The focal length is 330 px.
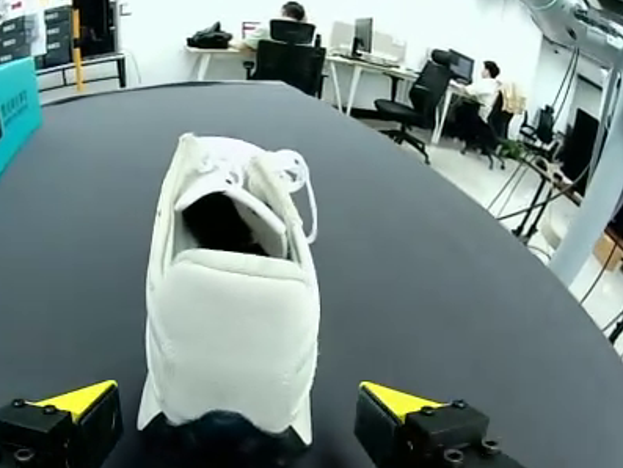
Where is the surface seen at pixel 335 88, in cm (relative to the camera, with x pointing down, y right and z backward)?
(-149.2, 29.8, -320.6)

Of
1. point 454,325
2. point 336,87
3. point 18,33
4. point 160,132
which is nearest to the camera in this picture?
point 454,325

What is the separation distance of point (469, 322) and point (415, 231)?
13.0 cm

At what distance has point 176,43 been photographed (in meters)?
2.444

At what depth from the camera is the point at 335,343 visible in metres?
0.215

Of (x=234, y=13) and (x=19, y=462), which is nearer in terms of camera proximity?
(x=19, y=462)

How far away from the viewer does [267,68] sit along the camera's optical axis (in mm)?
2033

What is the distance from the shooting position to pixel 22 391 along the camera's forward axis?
4.84 inches

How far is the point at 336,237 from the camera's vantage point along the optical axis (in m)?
0.318

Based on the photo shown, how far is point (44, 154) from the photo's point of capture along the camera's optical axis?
0.379 m

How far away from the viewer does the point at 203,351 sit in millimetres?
88

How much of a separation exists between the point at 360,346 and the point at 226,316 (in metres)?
0.151

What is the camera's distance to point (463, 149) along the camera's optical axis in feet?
12.296

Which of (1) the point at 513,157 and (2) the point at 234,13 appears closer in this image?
(2) the point at 234,13

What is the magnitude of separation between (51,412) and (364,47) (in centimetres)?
350.4

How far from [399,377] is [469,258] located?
0.195 metres

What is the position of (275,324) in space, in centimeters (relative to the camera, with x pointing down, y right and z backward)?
(2.5, -1.0, -9.0)

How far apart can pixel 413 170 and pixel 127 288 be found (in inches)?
18.01

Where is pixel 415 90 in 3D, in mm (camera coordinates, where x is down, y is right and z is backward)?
(-1313, 1005, -2768)

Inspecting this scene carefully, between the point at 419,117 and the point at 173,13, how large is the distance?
7.751 feet

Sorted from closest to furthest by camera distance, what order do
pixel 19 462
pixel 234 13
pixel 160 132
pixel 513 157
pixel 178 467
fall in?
pixel 19 462, pixel 178 467, pixel 160 132, pixel 234 13, pixel 513 157

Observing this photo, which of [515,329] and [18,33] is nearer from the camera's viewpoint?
[515,329]

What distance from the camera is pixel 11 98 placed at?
13.35 inches
